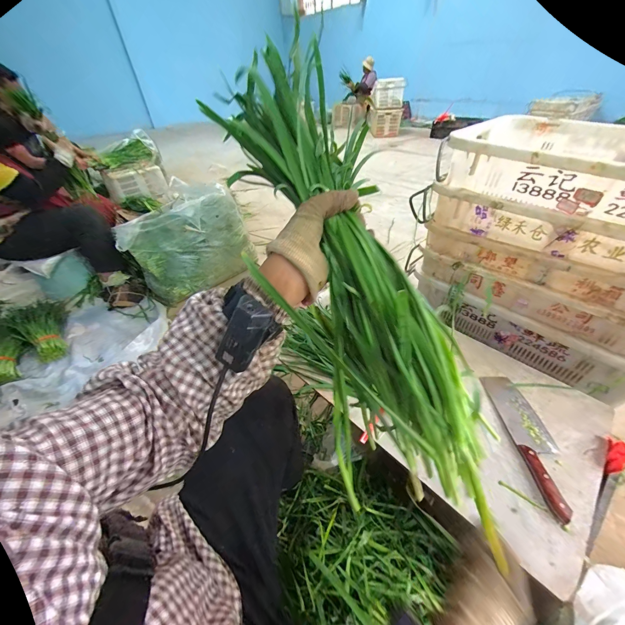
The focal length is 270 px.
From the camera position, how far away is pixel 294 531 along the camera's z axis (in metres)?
0.59

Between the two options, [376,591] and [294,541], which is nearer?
[376,591]

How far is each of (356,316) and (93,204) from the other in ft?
6.42

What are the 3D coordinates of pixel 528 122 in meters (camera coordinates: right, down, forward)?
(0.677, -0.593, 0.848)

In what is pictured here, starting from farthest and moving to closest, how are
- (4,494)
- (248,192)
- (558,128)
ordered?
1. (248,192)
2. (558,128)
3. (4,494)

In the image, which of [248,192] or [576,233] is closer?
[576,233]

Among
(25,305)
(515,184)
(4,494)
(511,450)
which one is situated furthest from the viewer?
(25,305)

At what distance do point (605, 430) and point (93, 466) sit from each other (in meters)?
0.86

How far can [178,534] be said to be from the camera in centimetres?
39.0

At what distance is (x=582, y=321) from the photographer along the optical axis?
2.180 ft

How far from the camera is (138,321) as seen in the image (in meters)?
1.49

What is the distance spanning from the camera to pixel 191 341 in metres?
0.29

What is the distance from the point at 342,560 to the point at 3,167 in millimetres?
1934

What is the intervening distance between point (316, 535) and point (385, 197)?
96.11 inches

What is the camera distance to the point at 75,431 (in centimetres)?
21.4

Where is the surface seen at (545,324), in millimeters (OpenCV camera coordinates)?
(630, 33, 733)

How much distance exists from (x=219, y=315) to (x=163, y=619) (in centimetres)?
24.2

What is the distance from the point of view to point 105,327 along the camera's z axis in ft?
4.73

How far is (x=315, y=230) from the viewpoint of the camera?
0.27 metres

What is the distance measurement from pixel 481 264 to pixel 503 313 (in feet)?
0.53

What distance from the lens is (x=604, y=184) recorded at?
0.53 meters

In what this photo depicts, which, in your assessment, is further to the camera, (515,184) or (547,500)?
(515,184)

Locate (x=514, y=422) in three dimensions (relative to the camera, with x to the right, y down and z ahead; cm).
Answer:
(42.9, 23.3, 57.6)
